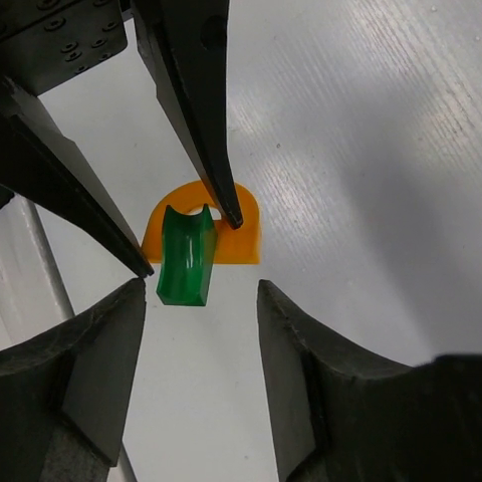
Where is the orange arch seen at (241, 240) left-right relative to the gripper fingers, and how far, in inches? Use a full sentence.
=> The side offset from the fingertips to the orange arch seen at (241, 240) works out to 0.6 inches right.
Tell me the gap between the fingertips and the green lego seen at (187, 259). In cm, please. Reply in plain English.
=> Straight-line range from the fingertips to the green lego seen at (187, 259): 1.7 centimeters.
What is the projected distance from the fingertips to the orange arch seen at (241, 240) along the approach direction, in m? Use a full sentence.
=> Only counting the approach direction, the orange arch seen at (241, 240) is forward of the fingertip plane by 0.016 meters.
